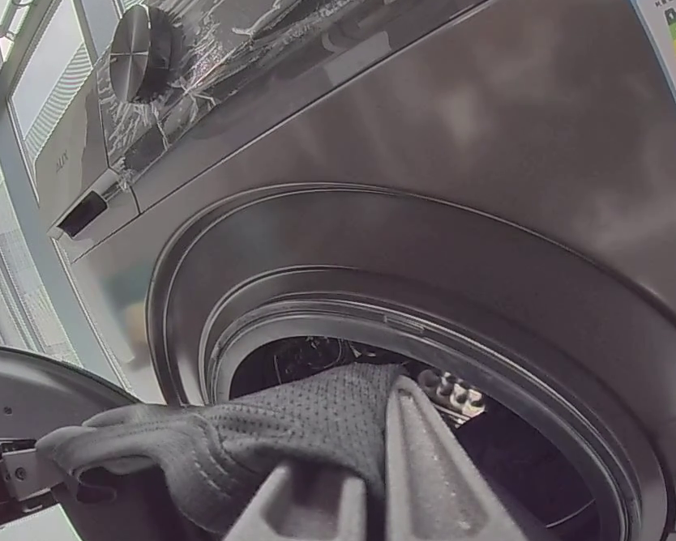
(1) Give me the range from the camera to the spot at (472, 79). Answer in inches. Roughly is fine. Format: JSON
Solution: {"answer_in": 5}
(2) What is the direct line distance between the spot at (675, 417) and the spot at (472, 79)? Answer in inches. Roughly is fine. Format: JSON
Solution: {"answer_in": 7}
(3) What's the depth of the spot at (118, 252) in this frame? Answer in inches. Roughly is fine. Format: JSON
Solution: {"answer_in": 13}
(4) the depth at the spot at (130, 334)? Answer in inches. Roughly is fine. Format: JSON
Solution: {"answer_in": 16}
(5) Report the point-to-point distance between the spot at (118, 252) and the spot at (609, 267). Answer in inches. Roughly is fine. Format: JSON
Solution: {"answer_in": 14}
